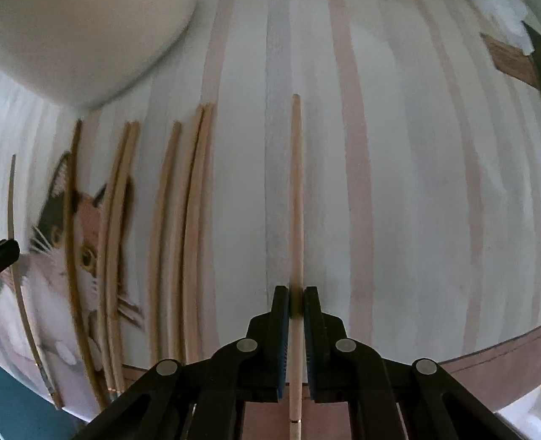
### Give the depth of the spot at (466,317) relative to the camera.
The depth is 12.8 centimeters.

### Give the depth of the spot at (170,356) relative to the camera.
The depth is 14.5 centimeters.

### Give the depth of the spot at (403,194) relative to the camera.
The depth is 13.9 centimeters.

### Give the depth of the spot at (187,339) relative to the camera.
The depth is 14.4 centimeters.

